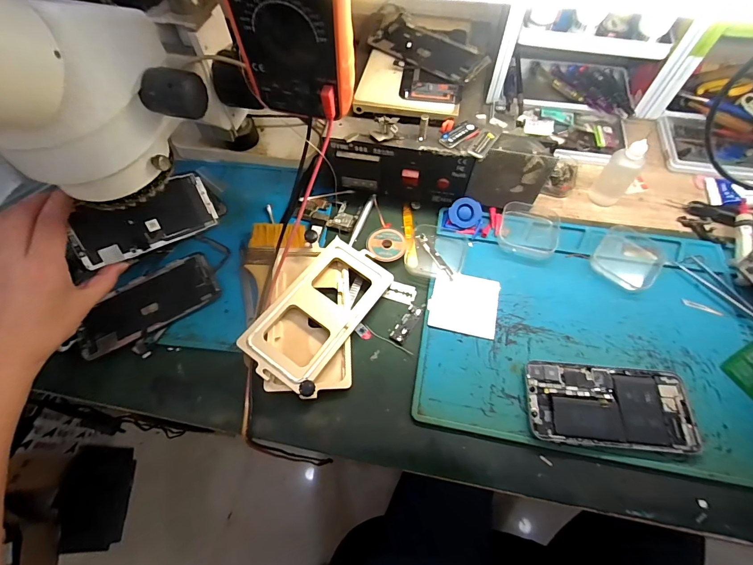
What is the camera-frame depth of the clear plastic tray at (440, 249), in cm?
40.2
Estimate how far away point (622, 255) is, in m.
0.381
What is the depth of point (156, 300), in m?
0.371
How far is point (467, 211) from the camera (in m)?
0.414
